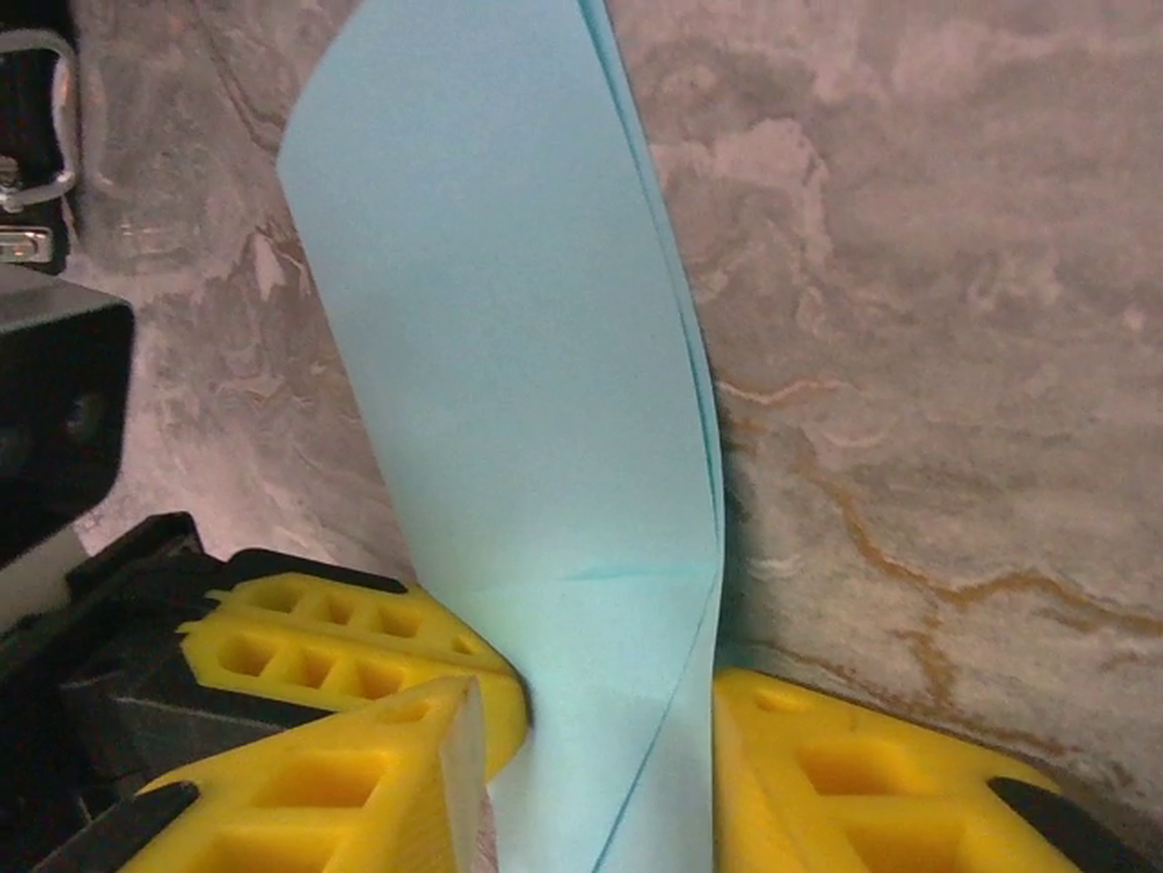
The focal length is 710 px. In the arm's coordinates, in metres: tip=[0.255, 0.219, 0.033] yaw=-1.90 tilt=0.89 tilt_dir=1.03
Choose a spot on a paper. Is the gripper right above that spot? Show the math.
Paper: pixel (466, 171)
Going straight down, the gripper lands at: (678, 658)
Gap right in the picture ≈ -0.048 m
Gap up in the picture ≈ 0.070 m
Picture right, in the arm's axes = (cos(yaw), sin(yaw)) = (cos(-1.90), sin(-1.90)) = (-0.323, -0.946)
Picture up, in the arm's axes = (-sin(yaw), cos(yaw)) = (0.946, -0.323)
Move = gap right · picture right + gap up · picture up = -0.048 · (-0.323, -0.946) + 0.070 · (0.946, -0.323) = (0.082, 0.023) m
Target = tip + move = (0.255, 0.219) + (0.082, 0.023) = (0.337, 0.242) m
Distance to move = √(0.082² + 0.023²) = 0.085 m
Lined up (within 0.02 m)? 0.085 ≥ 0.02, so no
